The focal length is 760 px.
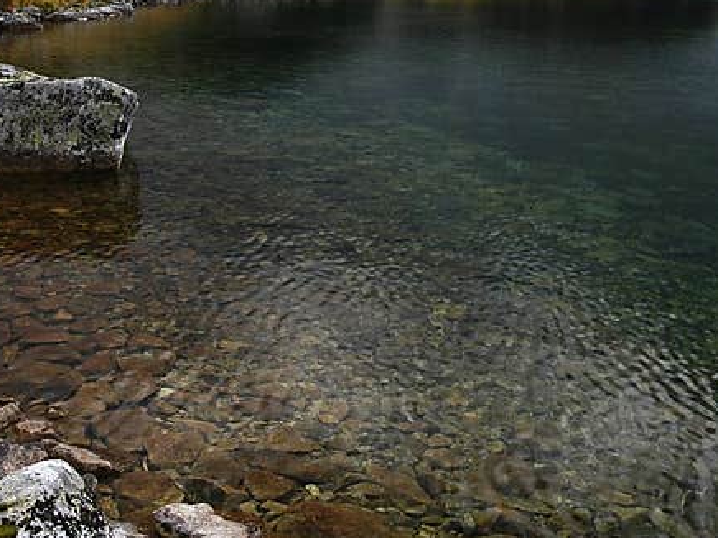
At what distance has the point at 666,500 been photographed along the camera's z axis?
7.03 meters

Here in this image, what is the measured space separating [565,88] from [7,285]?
22.0m

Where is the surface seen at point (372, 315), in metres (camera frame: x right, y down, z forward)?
(0.16, 0.56, 9.83)

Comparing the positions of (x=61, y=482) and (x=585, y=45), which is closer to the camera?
(x=61, y=482)

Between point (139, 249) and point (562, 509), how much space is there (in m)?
7.26

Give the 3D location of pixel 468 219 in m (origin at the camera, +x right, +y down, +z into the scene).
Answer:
(1.91, -0.91, 13.49)

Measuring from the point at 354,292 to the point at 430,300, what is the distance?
3.34 feet

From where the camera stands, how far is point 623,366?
29.7ft

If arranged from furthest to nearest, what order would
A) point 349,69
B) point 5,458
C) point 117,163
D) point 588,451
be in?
point 349,69, point 117,163, point 588,451, point 5,458

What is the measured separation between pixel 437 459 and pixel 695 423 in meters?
2.82

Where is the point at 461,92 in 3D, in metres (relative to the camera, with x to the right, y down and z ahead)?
(3.46, -6.01, 25.40)

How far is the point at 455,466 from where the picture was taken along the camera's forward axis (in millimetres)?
7231

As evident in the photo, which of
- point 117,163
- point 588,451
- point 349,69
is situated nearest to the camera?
point 588,451

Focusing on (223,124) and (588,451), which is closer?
(588,451)

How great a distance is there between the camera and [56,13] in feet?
125

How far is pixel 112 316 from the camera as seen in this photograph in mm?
9407

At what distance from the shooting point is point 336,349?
353 inches

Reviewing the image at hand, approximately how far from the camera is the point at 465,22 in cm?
4675

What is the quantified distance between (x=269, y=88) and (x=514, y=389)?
59.1 ft

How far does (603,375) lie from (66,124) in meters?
11.1

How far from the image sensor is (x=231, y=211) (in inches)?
519

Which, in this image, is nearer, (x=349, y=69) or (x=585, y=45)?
(x=349, y=69)

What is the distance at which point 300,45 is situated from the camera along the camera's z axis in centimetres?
3442
